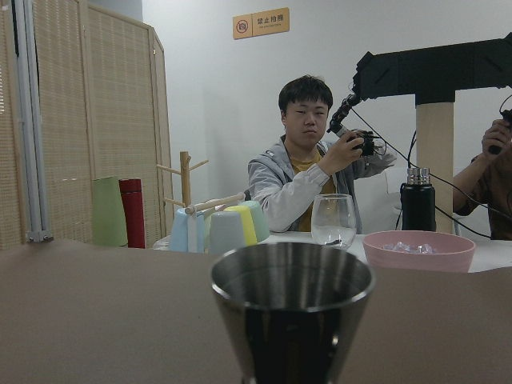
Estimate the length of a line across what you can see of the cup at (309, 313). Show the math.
Actual size ≈ 7.7 cm
Edges: (221, 313), (362, 313)
Size in pixels = 362 - 221 = 141 px
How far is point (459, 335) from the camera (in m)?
0.33
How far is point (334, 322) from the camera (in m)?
0.18
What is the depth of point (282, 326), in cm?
17.5
